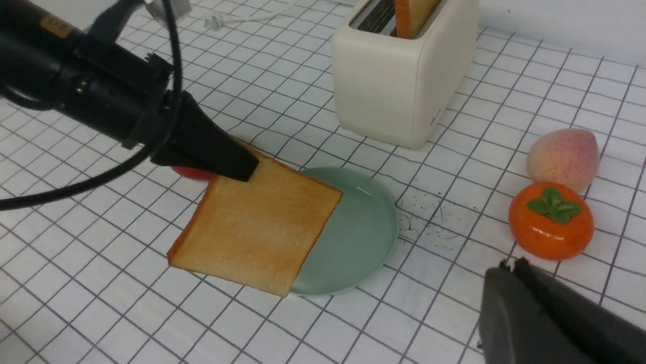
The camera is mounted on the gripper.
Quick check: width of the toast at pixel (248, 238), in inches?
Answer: roughly 4.3 inches
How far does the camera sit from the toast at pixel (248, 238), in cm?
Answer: roughly 41.0 centimeters
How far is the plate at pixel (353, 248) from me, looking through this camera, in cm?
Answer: roughly 53.2 centimeters
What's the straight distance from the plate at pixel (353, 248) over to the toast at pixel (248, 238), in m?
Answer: roughly 0.160 meters
